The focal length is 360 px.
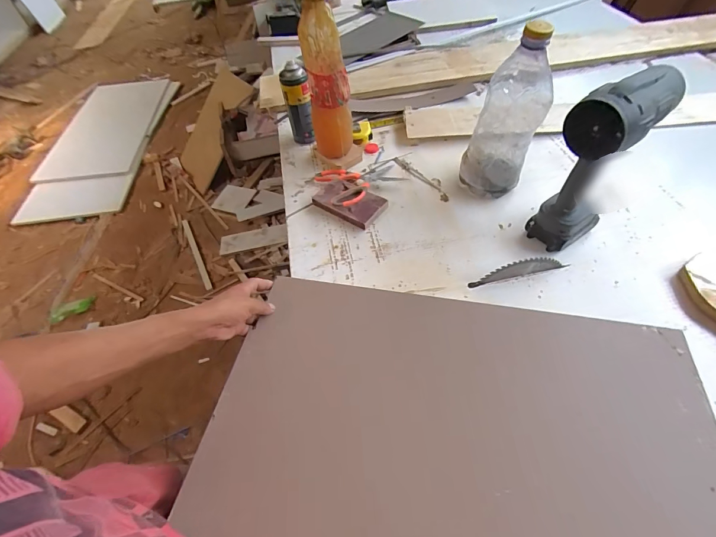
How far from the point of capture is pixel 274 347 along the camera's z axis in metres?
0.534

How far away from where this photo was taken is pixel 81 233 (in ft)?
6.264

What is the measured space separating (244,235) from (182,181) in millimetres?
573

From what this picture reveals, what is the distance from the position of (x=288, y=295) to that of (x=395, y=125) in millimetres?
552

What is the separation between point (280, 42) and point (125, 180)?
57.08 inches

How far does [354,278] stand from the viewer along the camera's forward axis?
63.0cm

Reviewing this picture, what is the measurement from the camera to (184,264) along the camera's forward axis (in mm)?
1657

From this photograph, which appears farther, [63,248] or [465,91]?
[63,248]

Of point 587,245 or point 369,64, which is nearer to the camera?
point 587,245

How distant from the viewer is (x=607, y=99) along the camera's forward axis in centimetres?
44.4

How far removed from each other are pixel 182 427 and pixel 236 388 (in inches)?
38.25

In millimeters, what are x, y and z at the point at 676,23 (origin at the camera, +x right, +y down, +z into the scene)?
(962, -740, 1088)

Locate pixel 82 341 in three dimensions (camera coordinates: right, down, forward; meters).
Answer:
(-0.290, 0.077, 0.379)

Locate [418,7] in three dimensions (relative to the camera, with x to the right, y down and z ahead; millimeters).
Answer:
(231, -1004, 1381)

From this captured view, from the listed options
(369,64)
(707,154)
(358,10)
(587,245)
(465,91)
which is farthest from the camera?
(358,10)

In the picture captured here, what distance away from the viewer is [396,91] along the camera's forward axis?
0.990 meters

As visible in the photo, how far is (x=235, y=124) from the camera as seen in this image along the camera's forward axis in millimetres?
1564

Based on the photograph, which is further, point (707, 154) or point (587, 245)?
point (707, 154)

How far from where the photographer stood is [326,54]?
0.667 meters

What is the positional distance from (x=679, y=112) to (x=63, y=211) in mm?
2652

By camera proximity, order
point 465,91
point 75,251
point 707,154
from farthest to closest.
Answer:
point 75,251, point 465,91, point 707,154

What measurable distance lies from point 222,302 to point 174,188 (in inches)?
72.29

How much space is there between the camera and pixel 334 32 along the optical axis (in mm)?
639
